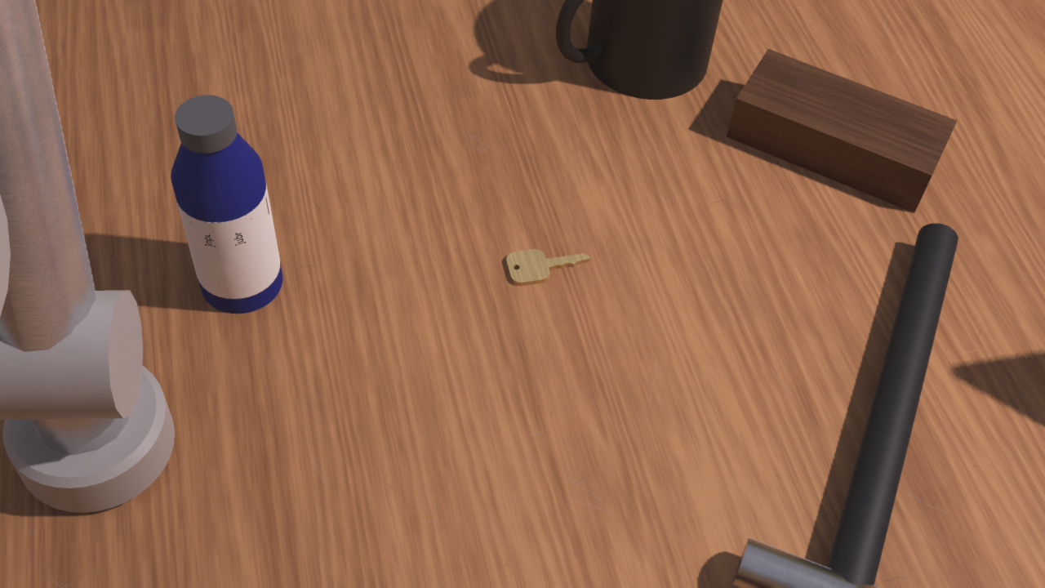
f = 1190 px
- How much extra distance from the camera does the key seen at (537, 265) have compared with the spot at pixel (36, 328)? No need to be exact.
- around 0.20 metres
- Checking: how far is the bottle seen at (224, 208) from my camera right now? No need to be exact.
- around 0.64 metres
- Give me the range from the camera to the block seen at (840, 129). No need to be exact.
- around 0.78 metres
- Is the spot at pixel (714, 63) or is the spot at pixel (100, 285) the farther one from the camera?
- the spot at pixel (714, 63)
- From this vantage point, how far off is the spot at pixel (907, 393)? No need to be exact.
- around 0.67 metres
